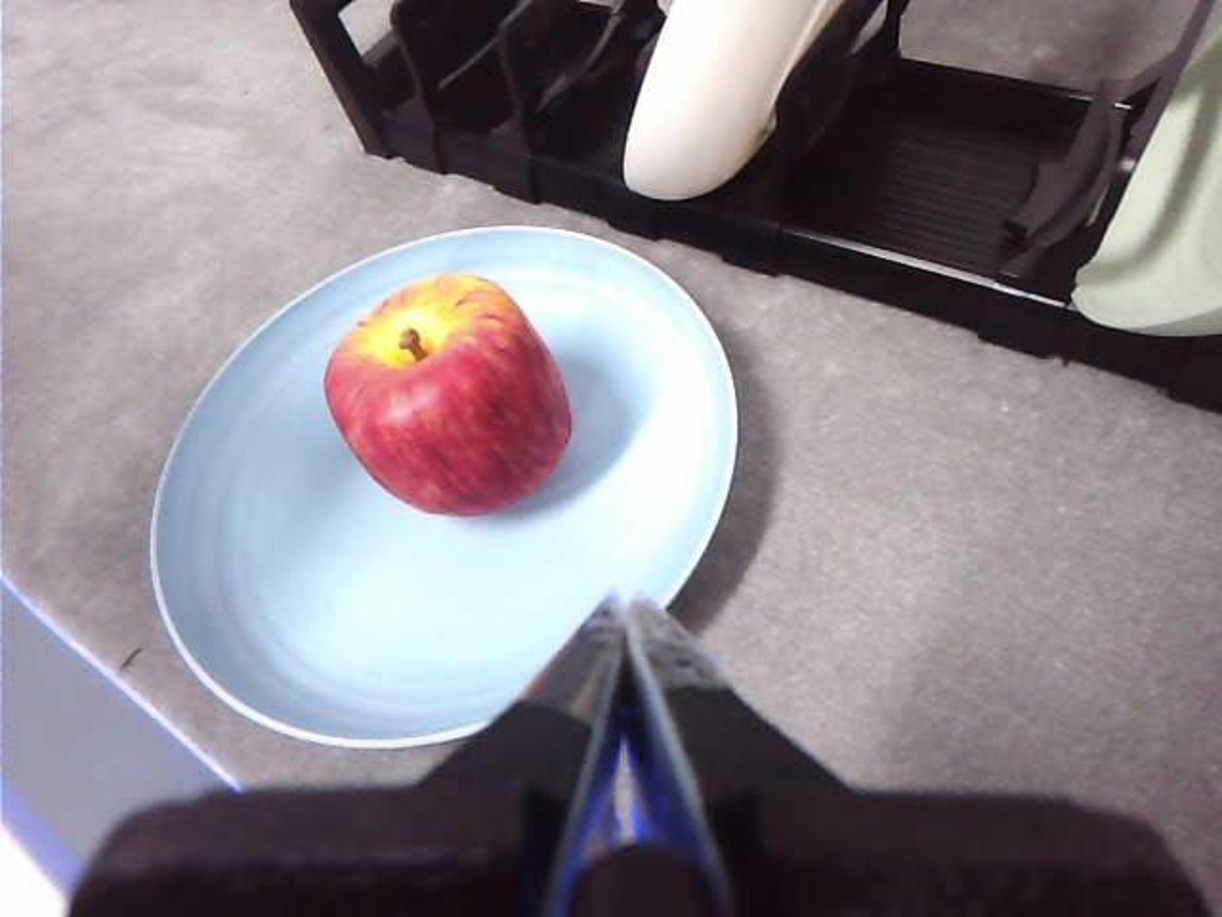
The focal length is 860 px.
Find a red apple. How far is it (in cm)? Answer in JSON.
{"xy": [451, 394], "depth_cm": 24.0}
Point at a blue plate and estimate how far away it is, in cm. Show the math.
Pixel: (287, 575)
Edge pixels: (178, 652), (697, 308)
Size in the image = √((697 − 178)² + (652 − 308)²) = 623 px
True size ≈ 19.5 cm
Depth = focal length × true size ÷ size in the image = 860 × 19.5 ÷ 623 = 26.9 cm
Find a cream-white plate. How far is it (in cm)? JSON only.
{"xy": [716, 88], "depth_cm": 23.2}
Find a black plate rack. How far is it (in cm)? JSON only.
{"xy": [917, 211], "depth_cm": 32.8}
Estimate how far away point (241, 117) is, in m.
0.452
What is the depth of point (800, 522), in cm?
27.3
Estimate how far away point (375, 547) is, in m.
0.292
